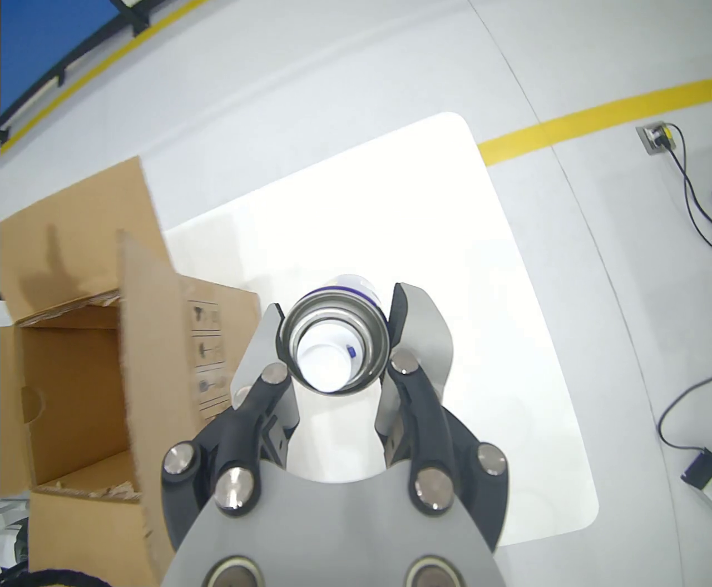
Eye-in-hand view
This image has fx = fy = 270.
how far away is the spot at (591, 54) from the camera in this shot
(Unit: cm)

91.9 cm.

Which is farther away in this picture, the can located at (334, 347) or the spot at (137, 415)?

The spot at (137, 415).

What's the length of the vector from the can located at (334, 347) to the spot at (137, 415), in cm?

16.2 cm.

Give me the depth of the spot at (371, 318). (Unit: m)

0.099 m.

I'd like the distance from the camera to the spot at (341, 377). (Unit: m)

0.089 m.

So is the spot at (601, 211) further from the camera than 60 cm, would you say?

Yes.

